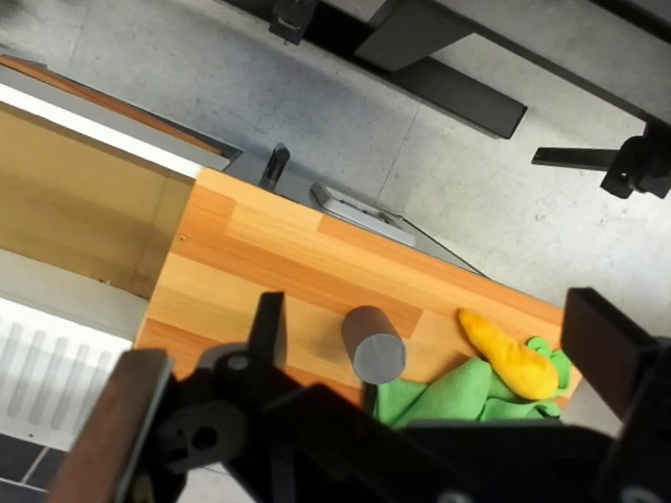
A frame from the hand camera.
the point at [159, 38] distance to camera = 97.6 cm
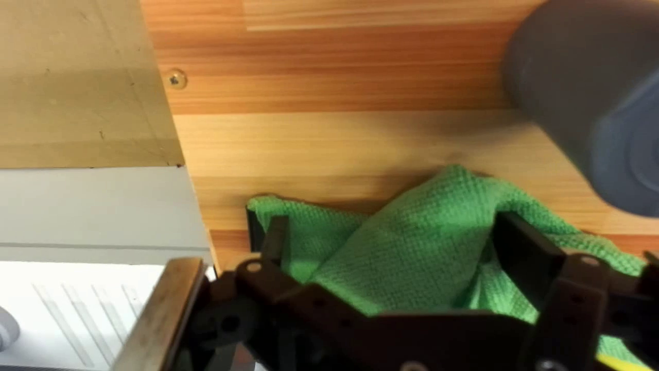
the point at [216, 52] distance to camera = 14.8 cm
